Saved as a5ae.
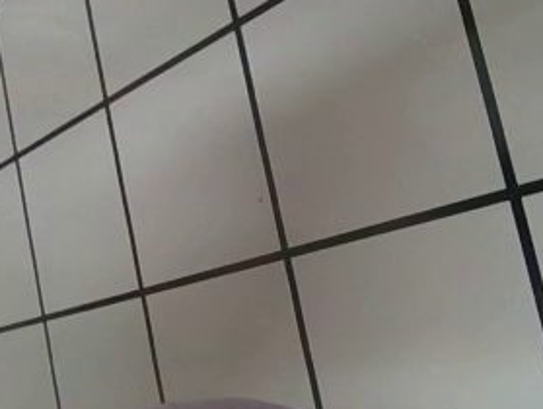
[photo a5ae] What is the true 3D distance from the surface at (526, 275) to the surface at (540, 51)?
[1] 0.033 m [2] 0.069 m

2

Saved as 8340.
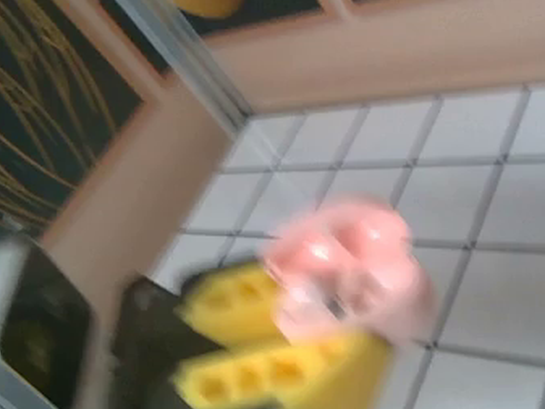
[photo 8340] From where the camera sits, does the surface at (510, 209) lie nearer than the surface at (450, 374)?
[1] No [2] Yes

1

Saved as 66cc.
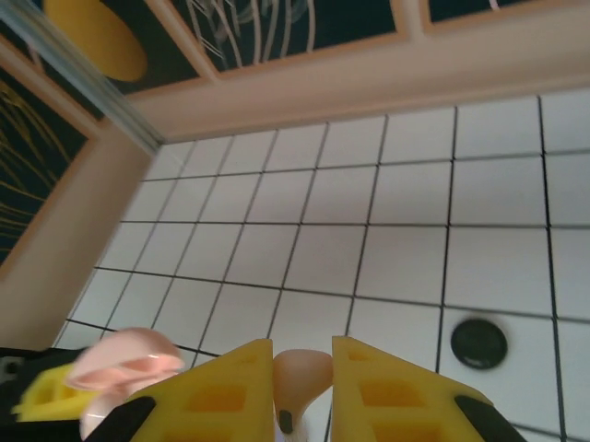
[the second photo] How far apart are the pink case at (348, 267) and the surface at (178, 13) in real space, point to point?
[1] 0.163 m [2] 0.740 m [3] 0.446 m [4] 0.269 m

2

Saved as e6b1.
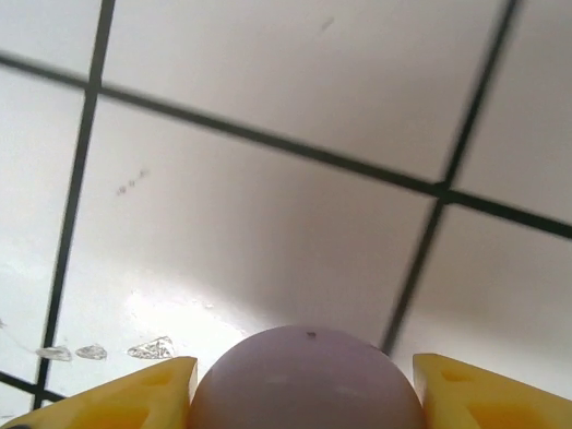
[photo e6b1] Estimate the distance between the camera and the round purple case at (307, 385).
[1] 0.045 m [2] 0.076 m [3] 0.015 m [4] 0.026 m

2

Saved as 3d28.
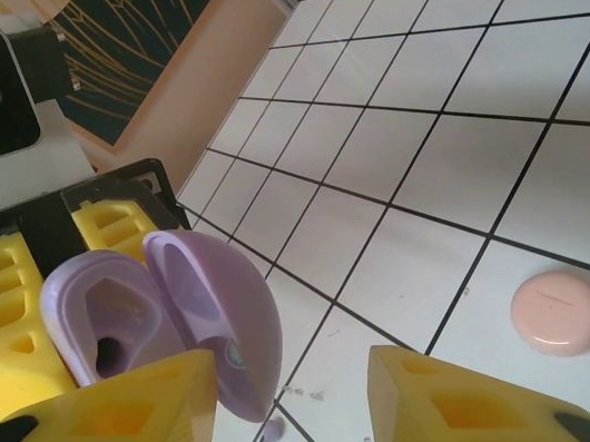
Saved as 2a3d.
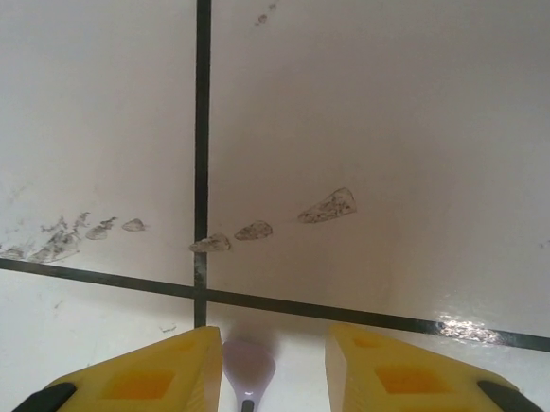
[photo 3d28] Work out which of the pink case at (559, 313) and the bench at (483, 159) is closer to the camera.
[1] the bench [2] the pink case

2

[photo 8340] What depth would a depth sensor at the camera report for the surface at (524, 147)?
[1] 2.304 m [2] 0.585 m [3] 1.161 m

2

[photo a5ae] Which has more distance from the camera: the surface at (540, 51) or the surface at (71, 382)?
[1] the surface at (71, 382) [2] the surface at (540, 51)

1

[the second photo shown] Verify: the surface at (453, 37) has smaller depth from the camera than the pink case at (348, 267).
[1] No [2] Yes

1

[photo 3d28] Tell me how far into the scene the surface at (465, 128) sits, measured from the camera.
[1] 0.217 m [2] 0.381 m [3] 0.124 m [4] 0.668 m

2

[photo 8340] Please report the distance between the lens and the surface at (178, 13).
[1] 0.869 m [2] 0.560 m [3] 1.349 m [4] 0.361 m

1

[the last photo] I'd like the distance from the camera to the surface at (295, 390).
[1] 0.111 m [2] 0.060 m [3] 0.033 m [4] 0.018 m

1

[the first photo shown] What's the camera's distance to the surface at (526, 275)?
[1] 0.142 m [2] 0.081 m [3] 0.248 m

3

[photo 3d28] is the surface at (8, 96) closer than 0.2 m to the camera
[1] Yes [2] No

1

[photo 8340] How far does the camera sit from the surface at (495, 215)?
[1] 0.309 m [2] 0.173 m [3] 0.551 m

3

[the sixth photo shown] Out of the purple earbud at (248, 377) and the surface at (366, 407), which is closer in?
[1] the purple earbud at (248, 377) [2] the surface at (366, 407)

2

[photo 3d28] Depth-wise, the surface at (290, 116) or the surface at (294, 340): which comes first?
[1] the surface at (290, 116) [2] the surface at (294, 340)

2

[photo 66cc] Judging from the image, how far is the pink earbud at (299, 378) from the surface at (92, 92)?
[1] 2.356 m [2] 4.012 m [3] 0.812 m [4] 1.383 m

3

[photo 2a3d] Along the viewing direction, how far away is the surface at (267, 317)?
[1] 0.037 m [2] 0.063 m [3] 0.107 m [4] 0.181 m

3

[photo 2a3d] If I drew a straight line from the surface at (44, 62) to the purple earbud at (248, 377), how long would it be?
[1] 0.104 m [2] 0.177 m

1

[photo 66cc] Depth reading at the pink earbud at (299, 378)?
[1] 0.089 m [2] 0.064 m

1

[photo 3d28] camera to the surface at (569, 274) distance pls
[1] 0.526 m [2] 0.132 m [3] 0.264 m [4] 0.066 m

3

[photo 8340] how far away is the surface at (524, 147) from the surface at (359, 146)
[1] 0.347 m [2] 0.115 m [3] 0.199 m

3

